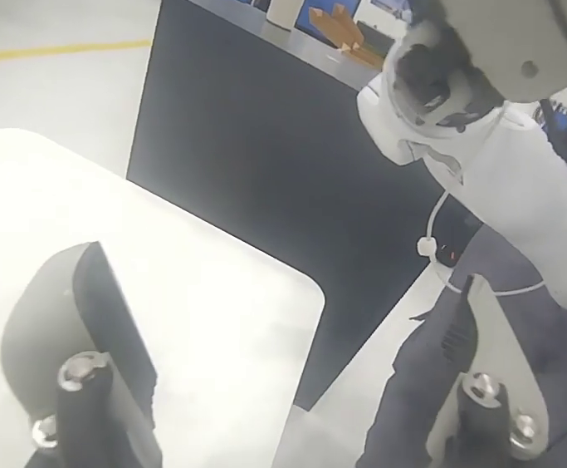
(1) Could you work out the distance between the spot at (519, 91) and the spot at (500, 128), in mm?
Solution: That's roughly 222 mm.
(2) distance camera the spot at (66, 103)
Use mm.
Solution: I'd say 2204 mm.
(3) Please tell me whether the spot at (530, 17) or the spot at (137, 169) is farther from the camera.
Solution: The farther one is the spot at (137, 169).
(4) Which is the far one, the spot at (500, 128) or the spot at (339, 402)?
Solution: The spot at (339, 402) sits farther back.
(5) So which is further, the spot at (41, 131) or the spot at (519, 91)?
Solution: The spot at (41, 131) is the more distant one.
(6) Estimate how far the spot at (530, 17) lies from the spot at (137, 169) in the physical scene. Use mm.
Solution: The distance is about 948 mm.
